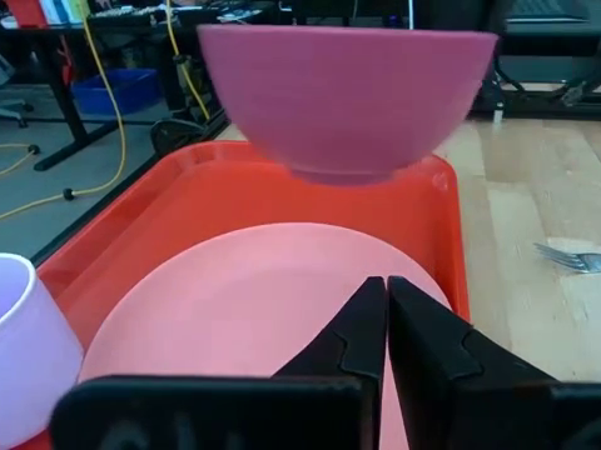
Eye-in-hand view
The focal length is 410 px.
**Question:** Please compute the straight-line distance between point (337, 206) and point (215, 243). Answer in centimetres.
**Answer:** 14.1 cm

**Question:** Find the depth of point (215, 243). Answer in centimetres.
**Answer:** 36.4 cm

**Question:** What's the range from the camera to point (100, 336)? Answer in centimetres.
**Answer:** 29.5 cm

